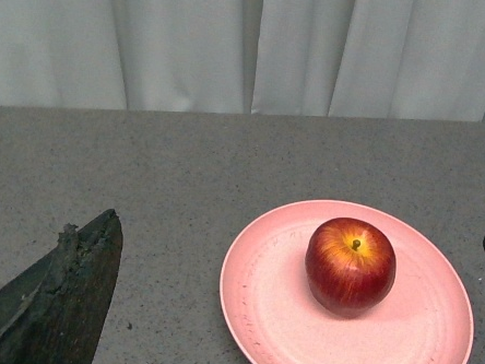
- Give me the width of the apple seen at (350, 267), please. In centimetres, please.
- About 7.8cm.
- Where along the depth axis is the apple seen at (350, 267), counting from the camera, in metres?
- About 0.358m.
